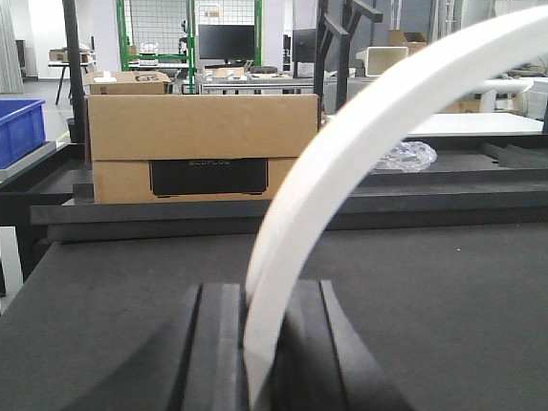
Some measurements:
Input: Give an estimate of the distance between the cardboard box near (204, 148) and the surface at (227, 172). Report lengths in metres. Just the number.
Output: 0.072
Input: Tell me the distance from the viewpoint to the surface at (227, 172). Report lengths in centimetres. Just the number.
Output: 99.4
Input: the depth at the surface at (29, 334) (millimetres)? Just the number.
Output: 672
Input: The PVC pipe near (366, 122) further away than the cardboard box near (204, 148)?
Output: No
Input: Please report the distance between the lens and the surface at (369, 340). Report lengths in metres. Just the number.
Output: 0.637
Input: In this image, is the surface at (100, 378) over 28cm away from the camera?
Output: Yes
